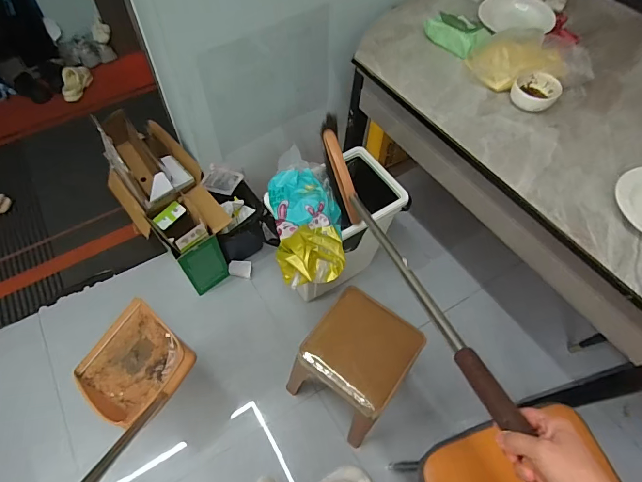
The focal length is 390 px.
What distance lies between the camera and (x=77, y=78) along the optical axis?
190.1 cm

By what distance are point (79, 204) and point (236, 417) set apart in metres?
1.19

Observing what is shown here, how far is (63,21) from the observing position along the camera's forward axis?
6.477 ft

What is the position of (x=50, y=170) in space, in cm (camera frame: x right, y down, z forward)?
(-124.6, -32.2, 165.3)

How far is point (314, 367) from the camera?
3.166 ft

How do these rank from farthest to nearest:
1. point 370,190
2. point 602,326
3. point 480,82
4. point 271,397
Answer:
1. point 271,397
2. point 370,190
3. point 480,82
4. point 602,326

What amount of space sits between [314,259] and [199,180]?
63.6 cm

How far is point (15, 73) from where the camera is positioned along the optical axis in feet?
6.18

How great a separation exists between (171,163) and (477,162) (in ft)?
3.40

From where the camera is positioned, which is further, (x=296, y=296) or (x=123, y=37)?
(x=123, y=37)

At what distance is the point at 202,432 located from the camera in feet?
4.28

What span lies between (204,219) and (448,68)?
0.84 meters

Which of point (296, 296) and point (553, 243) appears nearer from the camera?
point (553, 243)

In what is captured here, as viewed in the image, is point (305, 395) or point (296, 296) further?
point (296, 296)

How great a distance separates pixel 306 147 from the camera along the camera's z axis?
4.964 feet

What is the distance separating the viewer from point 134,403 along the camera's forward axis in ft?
3.24

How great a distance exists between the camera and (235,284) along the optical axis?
148.4 centimetres

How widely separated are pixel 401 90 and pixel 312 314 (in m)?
0.87

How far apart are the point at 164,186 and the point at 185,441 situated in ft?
2.84

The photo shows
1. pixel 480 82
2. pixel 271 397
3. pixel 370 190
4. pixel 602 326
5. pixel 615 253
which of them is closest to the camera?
pixel 615 253

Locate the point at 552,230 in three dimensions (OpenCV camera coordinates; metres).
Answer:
(0.473, -0.022, 0.851)

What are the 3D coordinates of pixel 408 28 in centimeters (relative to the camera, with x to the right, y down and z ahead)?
(24.3, -60.9, 113.6)

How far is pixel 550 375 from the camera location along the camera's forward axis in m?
1.37
